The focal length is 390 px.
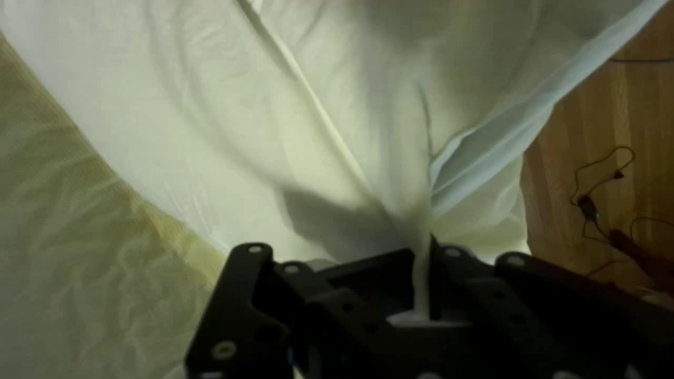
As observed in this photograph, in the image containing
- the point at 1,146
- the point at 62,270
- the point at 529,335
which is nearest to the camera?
the point at 529,335

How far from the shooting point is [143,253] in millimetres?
801

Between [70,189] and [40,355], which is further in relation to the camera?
[40,355]

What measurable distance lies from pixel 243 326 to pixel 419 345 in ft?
0.14

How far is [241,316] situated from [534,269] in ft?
0.28

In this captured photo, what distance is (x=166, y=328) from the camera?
913 millimetres

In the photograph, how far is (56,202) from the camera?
0.72 m

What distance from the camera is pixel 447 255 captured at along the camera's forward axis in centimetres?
12.4

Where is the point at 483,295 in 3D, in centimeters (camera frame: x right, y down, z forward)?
(3.7, 2.6, 9.8)

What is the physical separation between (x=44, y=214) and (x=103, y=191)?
0.13 metres

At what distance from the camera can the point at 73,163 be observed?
68.9 centimetres

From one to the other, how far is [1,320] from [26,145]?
48.5 cm

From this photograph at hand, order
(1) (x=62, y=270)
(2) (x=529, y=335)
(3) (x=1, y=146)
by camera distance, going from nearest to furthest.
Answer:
(2) (x=529, y=335) → (3) (x=1, y=146) → (1) (x=62, y=270)

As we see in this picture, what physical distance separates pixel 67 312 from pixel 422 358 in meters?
1.05

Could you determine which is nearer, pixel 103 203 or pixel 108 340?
pixel 103 203

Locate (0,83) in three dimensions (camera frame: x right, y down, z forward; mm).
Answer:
(-532, -170, 608)

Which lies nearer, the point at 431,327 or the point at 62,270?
the point at 431,327

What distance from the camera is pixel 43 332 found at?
90.1cm

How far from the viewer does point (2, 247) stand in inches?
30.22

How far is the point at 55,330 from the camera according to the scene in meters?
0.90

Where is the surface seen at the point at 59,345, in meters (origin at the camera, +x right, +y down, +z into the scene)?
(-0.670, 0.368, 0.925)

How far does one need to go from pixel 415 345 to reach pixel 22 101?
0.78 metres

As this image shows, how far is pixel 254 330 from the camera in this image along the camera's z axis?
92mm
